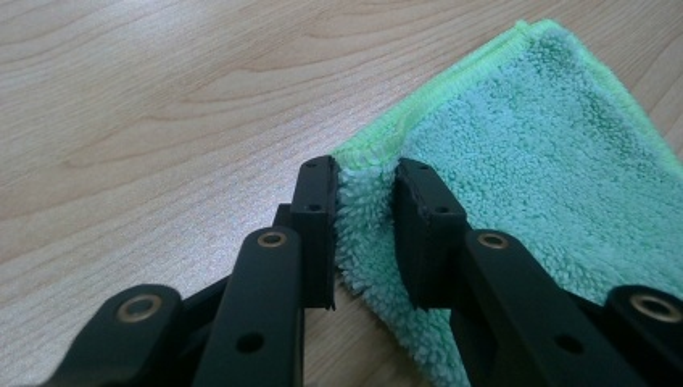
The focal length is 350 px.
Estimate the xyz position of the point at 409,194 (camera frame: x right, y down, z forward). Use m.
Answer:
(0.017, 0.000, 0.086)

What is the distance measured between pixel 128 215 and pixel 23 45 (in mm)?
71

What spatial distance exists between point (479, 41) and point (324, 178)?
108mm

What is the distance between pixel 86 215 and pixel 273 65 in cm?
7.7

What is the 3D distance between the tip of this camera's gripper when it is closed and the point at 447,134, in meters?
0.034

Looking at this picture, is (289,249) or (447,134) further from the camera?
(447,134)

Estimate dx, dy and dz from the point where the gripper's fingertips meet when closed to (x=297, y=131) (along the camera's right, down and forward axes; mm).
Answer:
(-20, -17, 13)

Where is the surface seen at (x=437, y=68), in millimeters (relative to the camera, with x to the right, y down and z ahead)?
(39, -50, 141)

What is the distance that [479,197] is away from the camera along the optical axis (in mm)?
106

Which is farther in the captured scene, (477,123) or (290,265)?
(477,123)

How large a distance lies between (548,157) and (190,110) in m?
0.122

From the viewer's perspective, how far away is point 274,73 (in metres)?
0.127

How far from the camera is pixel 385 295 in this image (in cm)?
9.2

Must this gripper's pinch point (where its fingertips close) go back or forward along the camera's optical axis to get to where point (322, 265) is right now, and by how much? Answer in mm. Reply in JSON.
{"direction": "back", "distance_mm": 30}

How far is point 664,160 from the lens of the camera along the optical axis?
0.124 meters

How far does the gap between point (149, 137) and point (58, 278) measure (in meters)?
0.047

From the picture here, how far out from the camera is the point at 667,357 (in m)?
0.050

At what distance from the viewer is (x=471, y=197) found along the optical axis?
10.6cm

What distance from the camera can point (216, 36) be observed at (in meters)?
0.129

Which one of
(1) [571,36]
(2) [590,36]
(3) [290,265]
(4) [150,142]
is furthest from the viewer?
(2) [590,36]

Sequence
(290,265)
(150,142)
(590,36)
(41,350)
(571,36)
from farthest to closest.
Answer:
(590,36), (571,36), (150,142), (41,350), (290,265)

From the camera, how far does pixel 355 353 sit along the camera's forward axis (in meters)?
0.099

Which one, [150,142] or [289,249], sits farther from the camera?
[150,142]

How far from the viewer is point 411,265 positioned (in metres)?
0.083

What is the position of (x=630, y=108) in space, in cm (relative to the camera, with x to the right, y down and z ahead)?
(11.0, -3.2, 13.2)

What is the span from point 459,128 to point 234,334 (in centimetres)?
9.5

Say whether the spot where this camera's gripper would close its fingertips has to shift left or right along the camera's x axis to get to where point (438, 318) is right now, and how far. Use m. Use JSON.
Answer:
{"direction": "right", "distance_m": 0.021}
